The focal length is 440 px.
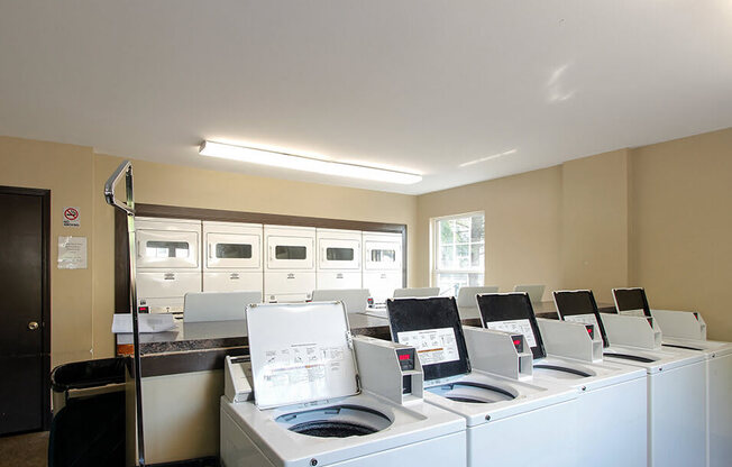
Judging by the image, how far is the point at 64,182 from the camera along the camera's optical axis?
4.20 meters

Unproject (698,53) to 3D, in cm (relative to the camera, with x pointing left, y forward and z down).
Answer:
(-183, 239, -99)

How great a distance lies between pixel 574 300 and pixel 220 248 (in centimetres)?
399

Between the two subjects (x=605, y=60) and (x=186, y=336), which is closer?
(x=186, y=336)

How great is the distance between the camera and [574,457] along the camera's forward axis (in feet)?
6.11

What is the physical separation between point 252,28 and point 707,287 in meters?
4.11

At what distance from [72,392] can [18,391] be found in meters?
2.38

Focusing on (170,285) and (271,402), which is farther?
(170,285)

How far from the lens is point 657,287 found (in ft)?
13.4

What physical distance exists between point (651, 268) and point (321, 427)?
3784 mm

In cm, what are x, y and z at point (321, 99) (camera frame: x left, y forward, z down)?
(31, 307, -95)

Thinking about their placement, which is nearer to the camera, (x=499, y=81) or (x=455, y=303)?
(x=455, y=303)

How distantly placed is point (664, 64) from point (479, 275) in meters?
3.96

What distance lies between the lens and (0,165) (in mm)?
3939

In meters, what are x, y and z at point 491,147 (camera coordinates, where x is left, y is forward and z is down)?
(-1.24, 4.31, -0.85)

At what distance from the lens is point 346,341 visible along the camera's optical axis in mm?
1969

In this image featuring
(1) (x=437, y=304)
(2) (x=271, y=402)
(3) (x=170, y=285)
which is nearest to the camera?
(2) (x=271, y=402)

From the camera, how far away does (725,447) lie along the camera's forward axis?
2.88 m

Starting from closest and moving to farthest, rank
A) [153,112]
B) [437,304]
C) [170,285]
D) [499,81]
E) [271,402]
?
[271,402] < [437,304] < [499,81] < [153,112] < [170,285]

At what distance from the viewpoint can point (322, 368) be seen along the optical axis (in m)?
1.85

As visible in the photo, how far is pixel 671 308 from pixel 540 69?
2.79 metres

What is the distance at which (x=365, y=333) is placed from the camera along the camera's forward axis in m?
2.20

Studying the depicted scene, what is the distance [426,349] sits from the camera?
208 centimetres
